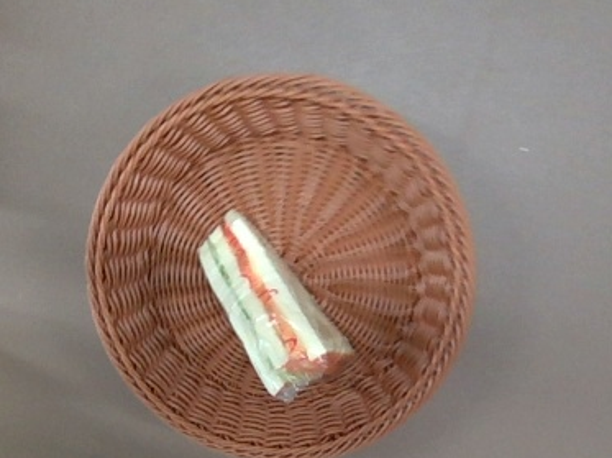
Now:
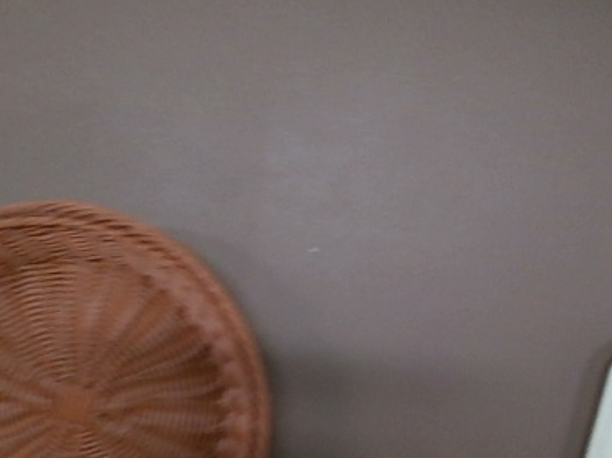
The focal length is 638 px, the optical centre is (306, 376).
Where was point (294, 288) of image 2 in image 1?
[499, 184]
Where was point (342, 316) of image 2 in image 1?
[540, 216]
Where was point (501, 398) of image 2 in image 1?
out of view
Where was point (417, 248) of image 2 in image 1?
out of view
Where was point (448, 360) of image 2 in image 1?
out of view
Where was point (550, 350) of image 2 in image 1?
out of view
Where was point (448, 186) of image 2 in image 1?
out of view
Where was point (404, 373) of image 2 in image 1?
[589, 278]
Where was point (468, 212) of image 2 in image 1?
out of view
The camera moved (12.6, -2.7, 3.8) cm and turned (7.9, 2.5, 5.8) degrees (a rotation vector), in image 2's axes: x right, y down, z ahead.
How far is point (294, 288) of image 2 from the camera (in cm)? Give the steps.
Match in image 1: (499, 184)
Lens distortion: small
Without the rotation = (499, 184) rotated by (-7.9, -2.5, -5.8) degrees = (448, 262)
Shift in x = 448 − 294 = 154 px
Pixels from centre = 448 − 306 = 142 px
Depth = (focal length × move right − pixels from centre × move ahead) / shift = (638 × 12.6 − 142 × 3.8) / 154 = (8038.8 − 539.6) / 154 = 7499.2 / 154 = 48.7 cm
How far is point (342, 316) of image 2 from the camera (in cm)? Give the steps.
Match in image 1: (540, 216)
Lens distortion: small
Without the rotation = (540, 216) rotated by (-7.9, -2.5, -5.8) degrees = (491, 288)
Shift in x = 491 − 342 = 149 px
Pixels from centre = 491 − 306 = 185 px
Depth = (focal length × move right − pixels from centre × move ahead) / shift = (638 × 12.6 − 185 × 3.8) / 149 = (8038.8 − 703) / 149 = 7335.8 / 149 = 49.2 cm
